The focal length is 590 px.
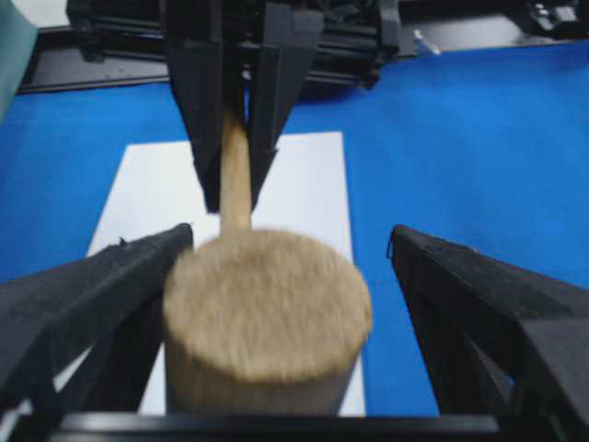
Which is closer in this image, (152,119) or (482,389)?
(482,389)

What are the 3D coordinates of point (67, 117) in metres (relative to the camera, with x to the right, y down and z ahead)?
(-0.250, -0.116, 0.674)

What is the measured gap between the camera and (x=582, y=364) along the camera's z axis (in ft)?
0.288

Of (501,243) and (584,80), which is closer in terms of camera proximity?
(501,243)

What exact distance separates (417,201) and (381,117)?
13.5 centimetres

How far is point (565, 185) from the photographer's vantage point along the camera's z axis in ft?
1.702

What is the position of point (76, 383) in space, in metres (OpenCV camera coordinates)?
(-0.045, 0.036, 0.128)

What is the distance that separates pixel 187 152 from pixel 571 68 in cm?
43.6

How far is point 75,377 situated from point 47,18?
1.380 meters

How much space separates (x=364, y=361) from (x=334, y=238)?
12.1 centimetres

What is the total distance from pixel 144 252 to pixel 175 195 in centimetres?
42.8

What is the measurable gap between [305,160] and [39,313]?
488mm

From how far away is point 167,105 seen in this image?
2.211 ft

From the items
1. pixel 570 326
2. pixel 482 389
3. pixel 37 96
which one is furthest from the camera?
pixel 37 96

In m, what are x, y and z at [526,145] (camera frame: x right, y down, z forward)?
(0.234, -0.071, 0.565)

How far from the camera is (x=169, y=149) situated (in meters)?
0.607

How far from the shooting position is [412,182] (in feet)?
1.770

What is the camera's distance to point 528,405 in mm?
87

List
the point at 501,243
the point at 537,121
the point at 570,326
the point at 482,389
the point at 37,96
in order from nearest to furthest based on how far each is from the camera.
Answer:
the point at 570,326 < the point at 482,389 < the point at 501,243 < the point at 537,121 < the point at 37,96

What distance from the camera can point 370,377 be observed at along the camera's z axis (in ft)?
1.303

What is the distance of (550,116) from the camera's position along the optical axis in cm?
59.4

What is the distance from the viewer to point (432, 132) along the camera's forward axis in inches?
23.32

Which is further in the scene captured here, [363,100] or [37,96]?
[37,96]
